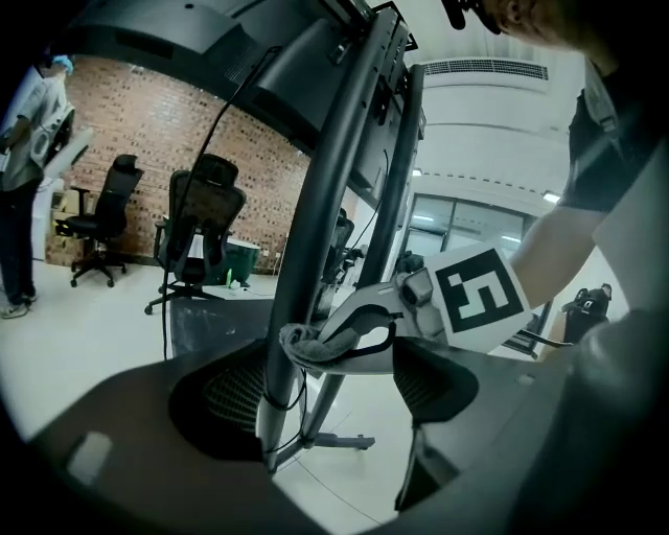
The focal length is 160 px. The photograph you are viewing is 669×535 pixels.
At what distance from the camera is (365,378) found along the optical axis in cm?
97.1

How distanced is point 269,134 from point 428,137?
256.4cm

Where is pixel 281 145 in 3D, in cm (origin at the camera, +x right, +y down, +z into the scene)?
(-87.0, -200.0, 224.2)

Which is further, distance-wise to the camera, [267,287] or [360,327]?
[267,287]

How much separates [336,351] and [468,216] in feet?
13.53

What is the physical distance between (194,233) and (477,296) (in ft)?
4.16

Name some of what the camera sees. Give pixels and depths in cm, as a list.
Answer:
- cloth (304,342): 13.4 cm
- pole (324,208): 16.8 cm

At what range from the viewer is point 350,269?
3460mm

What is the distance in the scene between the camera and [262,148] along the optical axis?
205.2cm

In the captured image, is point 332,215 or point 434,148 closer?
point 332,215

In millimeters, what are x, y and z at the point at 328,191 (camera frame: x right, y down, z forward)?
(-5, -80, 167)

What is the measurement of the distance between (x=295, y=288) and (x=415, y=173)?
3.14 meters

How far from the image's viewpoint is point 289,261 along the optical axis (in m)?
0.17

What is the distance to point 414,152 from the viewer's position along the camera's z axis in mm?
306

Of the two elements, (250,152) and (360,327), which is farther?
(250,152)

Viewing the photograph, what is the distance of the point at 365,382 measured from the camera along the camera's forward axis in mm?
927

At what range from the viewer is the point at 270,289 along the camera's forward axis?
6.786 feet

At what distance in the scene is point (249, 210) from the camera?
2.23 meters
